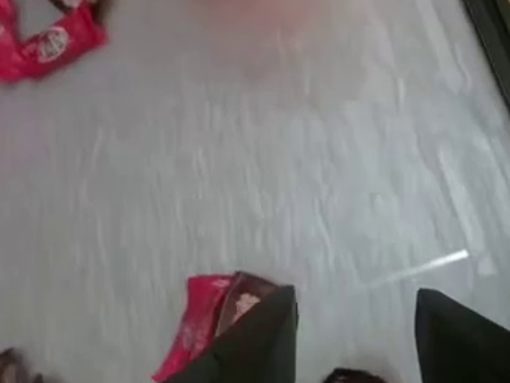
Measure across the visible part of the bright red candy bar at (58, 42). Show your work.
True size ≈ 3.0 cm
Opposite edges: (49, 27), (69, 61)
Size in the image = √((69 - 49)² + (61 - 27)²) = 39 px
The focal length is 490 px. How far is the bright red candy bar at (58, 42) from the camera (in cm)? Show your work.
Depth = focal length · true size / size in the image = 490 · 3.0 / 39 = 37.7 cm
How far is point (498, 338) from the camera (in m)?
0.082
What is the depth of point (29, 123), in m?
0.420
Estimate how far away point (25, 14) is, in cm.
44.1
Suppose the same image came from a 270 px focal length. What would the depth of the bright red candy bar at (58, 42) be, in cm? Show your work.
Depth = focal length · true size / size in the image = 270 · 3.0 / 39 = 20.8 cm
